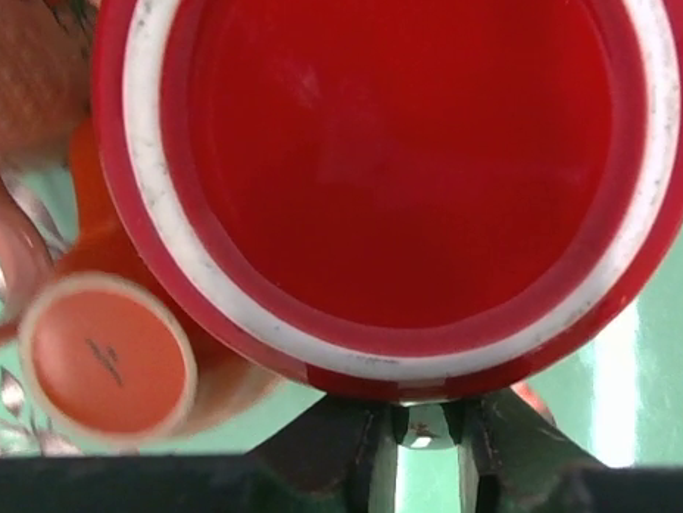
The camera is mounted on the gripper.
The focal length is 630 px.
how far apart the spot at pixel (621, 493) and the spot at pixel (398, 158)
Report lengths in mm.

Roughly 65 mm

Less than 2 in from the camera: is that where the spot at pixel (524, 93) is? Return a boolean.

False

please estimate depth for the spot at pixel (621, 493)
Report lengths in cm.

Roughly 3.1 cm

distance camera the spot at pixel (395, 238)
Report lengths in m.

Roughly 0.092 m

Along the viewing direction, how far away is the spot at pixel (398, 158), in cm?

Roughly 9.0 cm

